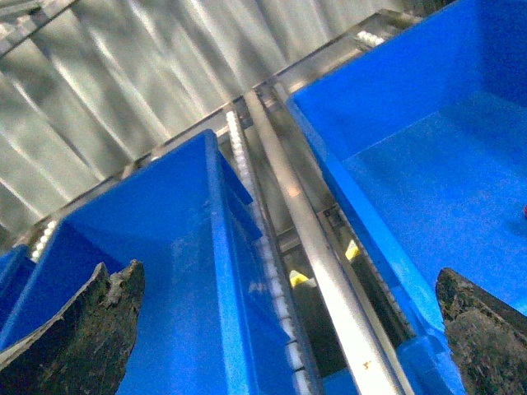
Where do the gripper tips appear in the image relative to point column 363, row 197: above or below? below
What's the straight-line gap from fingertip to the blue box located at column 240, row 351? about 7.8 inches
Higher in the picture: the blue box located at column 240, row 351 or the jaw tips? the jaw tips
